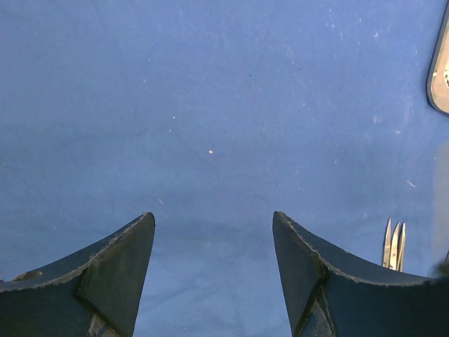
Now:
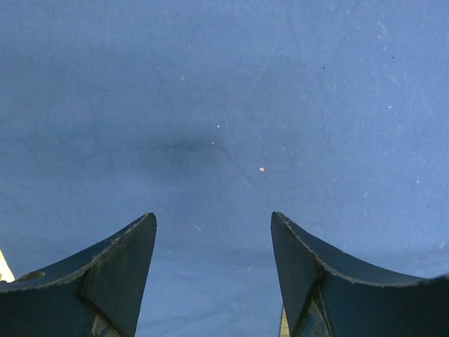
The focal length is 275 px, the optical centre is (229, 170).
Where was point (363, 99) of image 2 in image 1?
[282, 98]
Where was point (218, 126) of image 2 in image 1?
[174, 118]
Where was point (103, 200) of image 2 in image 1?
[79, 179]
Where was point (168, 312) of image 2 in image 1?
hidden
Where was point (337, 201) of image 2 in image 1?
[274, 179]
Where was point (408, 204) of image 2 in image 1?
[332, 181]
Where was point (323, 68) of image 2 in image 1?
[250, 75]
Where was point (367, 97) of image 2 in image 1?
[286, 96]
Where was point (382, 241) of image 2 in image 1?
[317, 214]
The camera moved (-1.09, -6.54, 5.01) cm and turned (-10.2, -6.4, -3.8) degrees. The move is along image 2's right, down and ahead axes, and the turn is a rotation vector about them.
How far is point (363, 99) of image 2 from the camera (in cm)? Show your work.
Match in image 1: (282, 98)
Lens distortion: small
With the camera's turn undone = (282, 98) rotated by (10.2, 6.4, 3.8) degrees = (326, 45)
Shift in y = 45 − 99 = -54 px
Pixels from centre = 45 − 170 = -125 px
Depth = (focal length × move down − pixels from centre × move ahead) / shift = (275 × (-6.54) − (-125) × 5.01) / (-54) = (-1798.5 − (-626.25)) / (-54) = -1172.25 / (-54) = 21.7 cm
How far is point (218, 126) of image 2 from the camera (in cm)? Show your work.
Match in image 1: (174, 118)
Lens distortion: small
With the camera's turn undone = (174, 118) rotated by (10.2, 6.4, 3.8) degrees = (209, 63)
Shift in y = 63 − 126 = -63 px
Pixels from centre = 63 − 170 = -107 px
Depth = (focal length × move down − pixels from centre × move ahead) / shift = (275 × (-6.54) − (-107) × 5.01) / (-63) = (-1798.5 − (-536.07)) / (-63) = -1262.43 / (-63) = 20.0 cm
